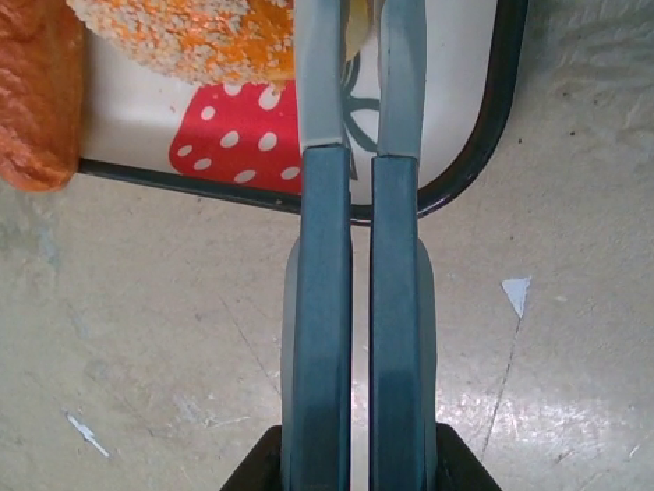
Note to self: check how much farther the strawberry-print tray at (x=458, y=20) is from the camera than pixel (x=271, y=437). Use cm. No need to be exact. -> 8
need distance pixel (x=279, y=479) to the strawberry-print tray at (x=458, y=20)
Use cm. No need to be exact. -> 15
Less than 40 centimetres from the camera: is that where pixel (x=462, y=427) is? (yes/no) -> yes
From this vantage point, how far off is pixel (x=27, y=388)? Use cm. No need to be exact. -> 31
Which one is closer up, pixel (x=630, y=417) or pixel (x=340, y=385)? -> pixel (x=340, y=385)
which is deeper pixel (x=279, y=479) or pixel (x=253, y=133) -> pixel (x=253, y=133)
